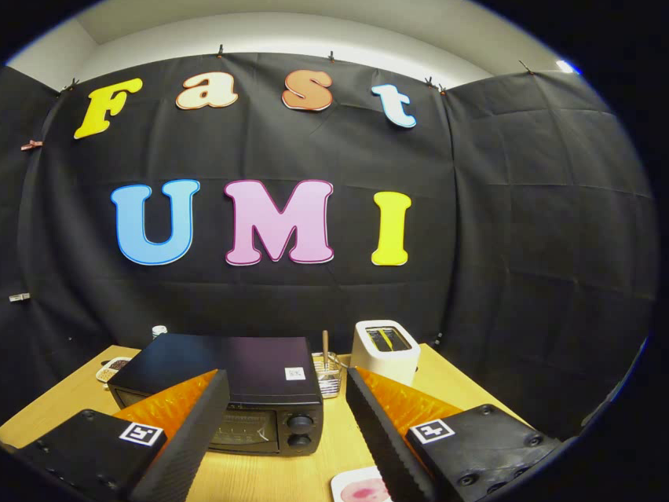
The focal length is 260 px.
- Work out how far the black toaster oven at [234, 387] is from the camera's viewpoint. Give it in cm.
- 29.0 centimeters
- At what distance from the camera does the thin wooden stick at [325, 347] appear? Give it in cm.
- 64.6 centimeters
- Which lies at the greater depth: the white slot toaster at [385, 350] or the small white sticker at [295, 373]?
- The white slot toaster
- camera distance: the spot at [166, 408] less than the spot at [475, 108]? (yes/no)
- Yes
- Straight-line distance, the small white sticker at [295, 373] to the white slot toaster at [385, 350]? Give it in cm.
- 23.8 centimeters
- Looking at this photo, what's the depth of the spot at [311, 179]? Give it in cm.
- 86.6 centimeters
- If I'm looking through this camera, how far away is the spot at [155, 192]? Give it in cm.
- 69.8 centimeters
- Is the spot at [277, 301] nearer to the point the photo was taken from than the spot at [250, 360]? (yes/no)
- No
